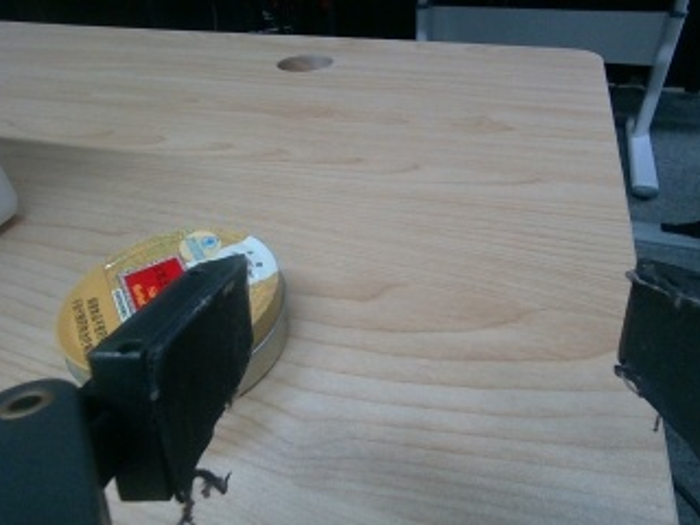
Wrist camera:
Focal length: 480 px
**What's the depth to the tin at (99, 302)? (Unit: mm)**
160

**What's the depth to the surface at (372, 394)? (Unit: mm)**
150

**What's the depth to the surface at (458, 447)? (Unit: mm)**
133

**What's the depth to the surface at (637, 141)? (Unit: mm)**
1356

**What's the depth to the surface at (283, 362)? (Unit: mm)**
163

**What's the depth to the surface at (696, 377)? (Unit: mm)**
70

